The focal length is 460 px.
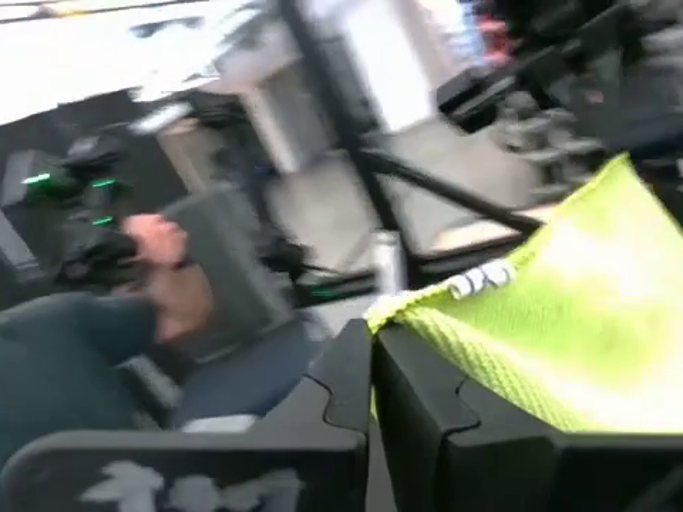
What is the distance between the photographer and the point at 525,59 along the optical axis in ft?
0.976

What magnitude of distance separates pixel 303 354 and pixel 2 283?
35.20 inches

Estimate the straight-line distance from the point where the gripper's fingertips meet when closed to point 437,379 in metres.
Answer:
0.036

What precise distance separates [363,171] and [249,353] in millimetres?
1096

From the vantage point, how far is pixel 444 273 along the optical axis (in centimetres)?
71.5

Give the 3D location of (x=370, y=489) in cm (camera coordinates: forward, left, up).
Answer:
(42.1, -2.6, -21.5)

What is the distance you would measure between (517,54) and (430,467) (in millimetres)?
303

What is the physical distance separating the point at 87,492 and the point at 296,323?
5.408ft

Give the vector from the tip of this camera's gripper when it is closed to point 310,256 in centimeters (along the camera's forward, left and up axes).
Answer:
(77.0, 6.6, 1.8)

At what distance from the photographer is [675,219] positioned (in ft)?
1.879

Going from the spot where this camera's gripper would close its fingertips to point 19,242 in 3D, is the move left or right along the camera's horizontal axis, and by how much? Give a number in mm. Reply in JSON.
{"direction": "left", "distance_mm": 948}

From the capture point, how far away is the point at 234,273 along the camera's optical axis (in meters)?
1.697

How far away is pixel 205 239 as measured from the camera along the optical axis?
1640mm

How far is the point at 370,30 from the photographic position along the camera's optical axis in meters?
3.509

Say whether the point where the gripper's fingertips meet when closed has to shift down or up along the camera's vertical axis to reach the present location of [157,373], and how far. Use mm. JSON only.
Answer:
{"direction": "down", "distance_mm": 405}

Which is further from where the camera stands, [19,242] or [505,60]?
[19,242]

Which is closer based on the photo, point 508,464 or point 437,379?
point 508,464

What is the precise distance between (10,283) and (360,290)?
43.24 inches

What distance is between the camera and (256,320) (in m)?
1.751

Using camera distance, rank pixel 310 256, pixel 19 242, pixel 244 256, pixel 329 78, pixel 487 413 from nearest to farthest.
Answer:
1. pixel 487 413
2. pixel 329 78
3. pixel 310 256
4. pixel 19 242
5. pixel 244 256

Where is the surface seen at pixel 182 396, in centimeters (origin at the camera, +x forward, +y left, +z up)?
(155.1, 54.5, -48.0)

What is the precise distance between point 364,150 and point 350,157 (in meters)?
0.023

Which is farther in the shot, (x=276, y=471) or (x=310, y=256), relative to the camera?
(x=310, y=256)

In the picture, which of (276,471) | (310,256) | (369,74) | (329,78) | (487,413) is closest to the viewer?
(276,471)

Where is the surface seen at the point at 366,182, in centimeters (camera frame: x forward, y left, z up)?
(69.8, -3.6, 11.0)

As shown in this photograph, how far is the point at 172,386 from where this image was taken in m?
1.658

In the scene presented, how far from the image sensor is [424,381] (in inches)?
2.88
